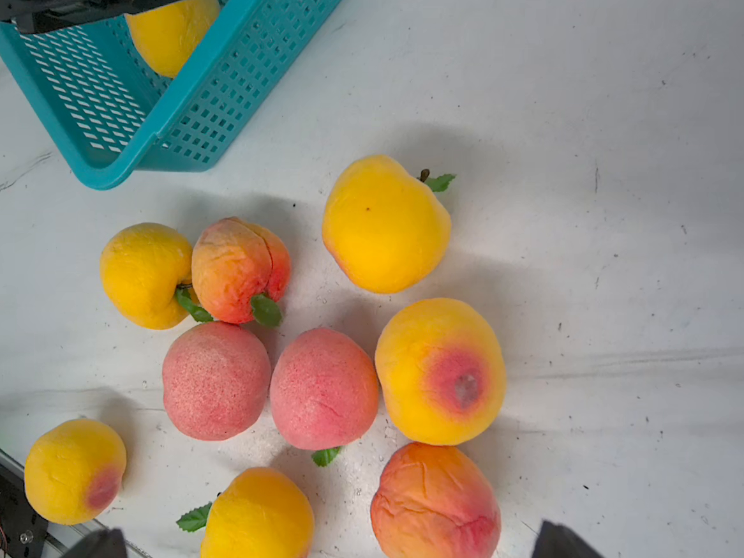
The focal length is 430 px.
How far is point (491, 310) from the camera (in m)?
0.280
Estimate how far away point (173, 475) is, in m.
0.378
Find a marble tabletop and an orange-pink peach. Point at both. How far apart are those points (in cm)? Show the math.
Marble tabletop: at (656, 258), depth ≈ 24.5 cm
Orange-pink peach: at (435, 511), depth ≈ 22.8 cm
Offset in the image plane ≈ 18.3 cm
Depth offset = 24.5 − 22.8 = 1.7 cm
Total distance = √(offset in the image plane² + depth offset²) = √(18.3² + 1.7²) = 18.4 cm
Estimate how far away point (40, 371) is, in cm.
45.3
